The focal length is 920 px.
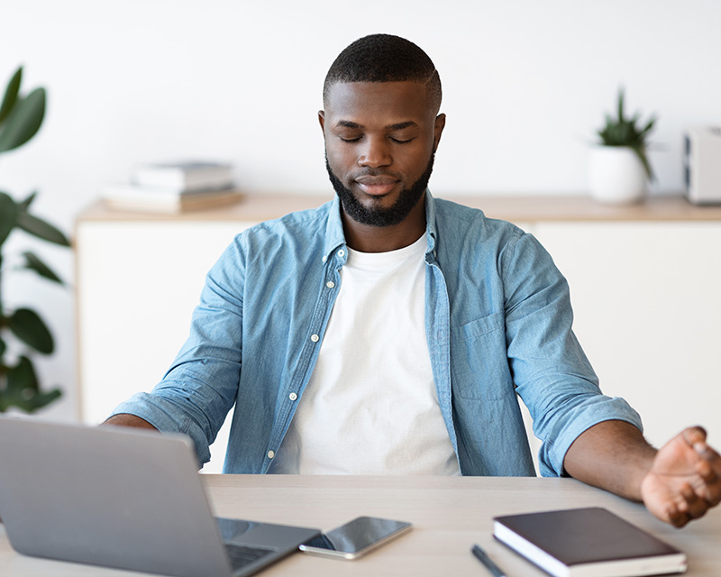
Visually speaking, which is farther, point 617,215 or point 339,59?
point 617,215

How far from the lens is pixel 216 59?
2881 mm

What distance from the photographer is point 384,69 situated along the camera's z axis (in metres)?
1.48

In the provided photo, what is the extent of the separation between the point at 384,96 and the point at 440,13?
1472mm

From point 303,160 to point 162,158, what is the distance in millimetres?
453

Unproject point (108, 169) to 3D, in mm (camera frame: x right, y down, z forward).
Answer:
(-808, -380, 2945)

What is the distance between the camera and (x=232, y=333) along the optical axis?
5.08ft

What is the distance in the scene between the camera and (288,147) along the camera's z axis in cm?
292

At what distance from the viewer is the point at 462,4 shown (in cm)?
282

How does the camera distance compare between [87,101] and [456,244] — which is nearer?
[456,244]

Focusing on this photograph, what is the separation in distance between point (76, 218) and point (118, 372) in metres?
0.46

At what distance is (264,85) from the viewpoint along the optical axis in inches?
114

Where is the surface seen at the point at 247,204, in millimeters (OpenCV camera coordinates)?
(-342, -254, 2773)

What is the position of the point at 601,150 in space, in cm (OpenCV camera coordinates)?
(71, -41, 271)

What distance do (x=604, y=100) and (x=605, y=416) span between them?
180cm

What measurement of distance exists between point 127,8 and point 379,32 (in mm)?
790

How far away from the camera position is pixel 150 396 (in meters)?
1.37

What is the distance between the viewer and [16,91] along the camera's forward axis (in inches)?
102

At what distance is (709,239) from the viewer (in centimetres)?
254

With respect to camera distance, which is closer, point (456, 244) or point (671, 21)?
point (456, 244)

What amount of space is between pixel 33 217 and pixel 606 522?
2.05 meters
